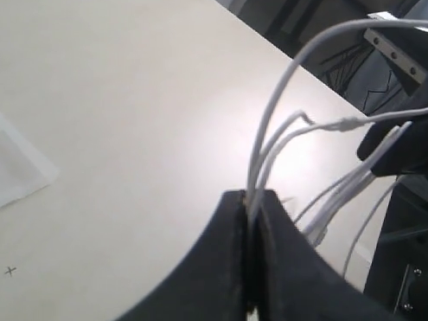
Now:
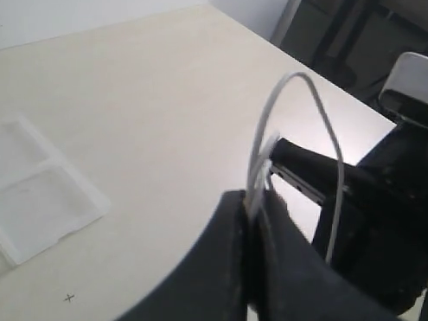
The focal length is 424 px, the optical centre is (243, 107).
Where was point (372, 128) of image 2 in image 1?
[323, 107]
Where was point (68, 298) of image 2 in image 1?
[9, 270]
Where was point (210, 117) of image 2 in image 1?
[167, 85]
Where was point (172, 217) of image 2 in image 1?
[124, 188]
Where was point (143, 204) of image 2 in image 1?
[94, 173]
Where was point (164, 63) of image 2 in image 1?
[119, 25]
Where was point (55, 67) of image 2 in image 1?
out of view
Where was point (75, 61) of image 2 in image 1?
[19, 16]
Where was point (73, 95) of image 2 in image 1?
[16, 53]
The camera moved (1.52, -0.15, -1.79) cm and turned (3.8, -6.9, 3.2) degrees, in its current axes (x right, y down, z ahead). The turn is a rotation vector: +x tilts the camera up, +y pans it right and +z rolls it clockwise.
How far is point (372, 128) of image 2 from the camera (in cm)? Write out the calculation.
In image 1: (323, 107)
Lens distortion: small
Corrected for the turn = (323, 107) rotated by (-3.8, 6.9, -3.2) degrees = (378, 130)
Shift in x = 378 - 372 = 6 px, too small to triangulate
Depth by eye: about 88.1 cm
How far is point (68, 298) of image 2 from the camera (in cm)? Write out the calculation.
In image 1: (9, 270)
Lens distortion: small
Corrected for the turn = (9, 270) rotated by (-3.8, 6.9, -3.2) degrees = (76, 304)
Shift in x = 76 - 68 = 8 px, too small to triangulate
Depth by eye: about 41.4 cm
